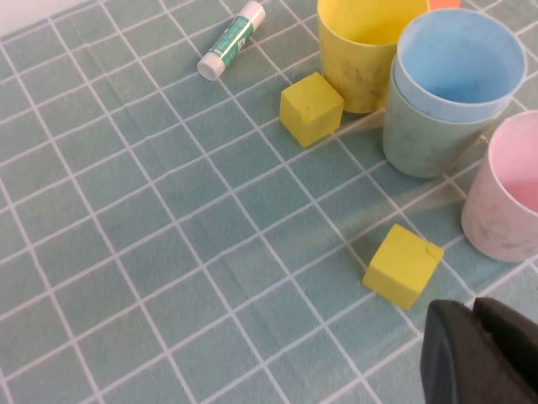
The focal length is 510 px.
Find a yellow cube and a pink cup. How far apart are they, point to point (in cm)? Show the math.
Yellow cube: pixel (402, 266), depth ~ 31.7 cm
Pink cup: pixel (513, 203), depth ~ 28.8 cm
Difference in the image plane ~ 6.6 cm
Depth difference = 31.7 - 28.8 = 2.9 cm
Distance = sqrt(difference in the image plane**2 + depth difference**2) = sqrt(6.6**2 + 2.9**2) = 7.2 cm
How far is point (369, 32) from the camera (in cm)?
41.1
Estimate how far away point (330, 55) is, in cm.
36.3
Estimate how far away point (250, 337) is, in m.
0.333
